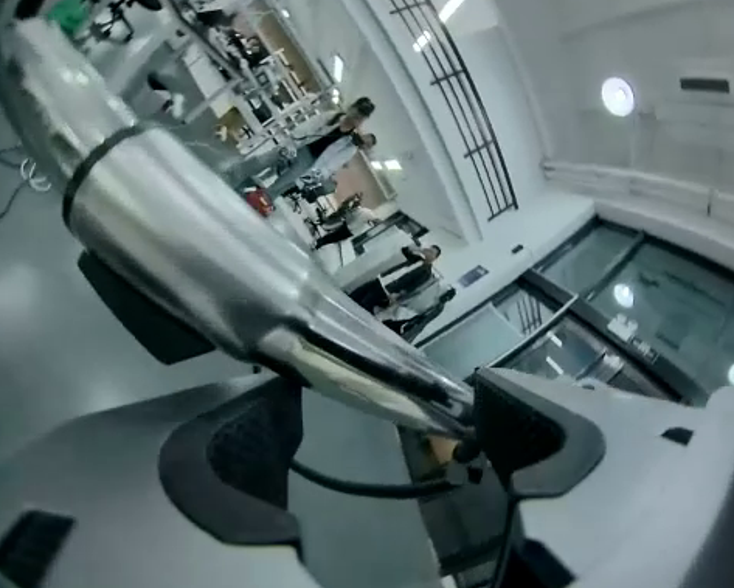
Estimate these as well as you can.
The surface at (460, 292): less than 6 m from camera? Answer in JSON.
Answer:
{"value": true}
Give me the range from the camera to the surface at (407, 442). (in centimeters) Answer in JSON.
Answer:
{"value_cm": 259.7}
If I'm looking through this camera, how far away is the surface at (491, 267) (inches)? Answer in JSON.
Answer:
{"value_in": 126.5}
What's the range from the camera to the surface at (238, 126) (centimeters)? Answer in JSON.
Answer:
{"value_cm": 271.3}
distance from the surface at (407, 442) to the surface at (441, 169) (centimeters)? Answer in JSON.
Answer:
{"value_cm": 375.3}
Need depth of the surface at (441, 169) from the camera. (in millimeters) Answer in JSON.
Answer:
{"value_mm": 3114}
